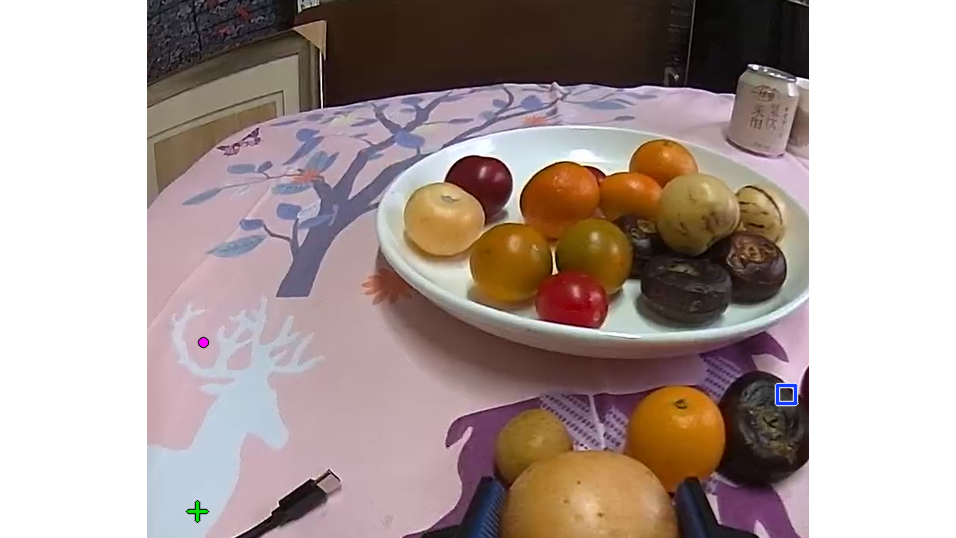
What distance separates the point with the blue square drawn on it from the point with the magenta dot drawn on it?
About 0.29 m
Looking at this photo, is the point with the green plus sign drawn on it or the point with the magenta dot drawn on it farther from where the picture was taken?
The point with the magenta dot drawn on it
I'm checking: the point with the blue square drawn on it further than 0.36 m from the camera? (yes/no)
No
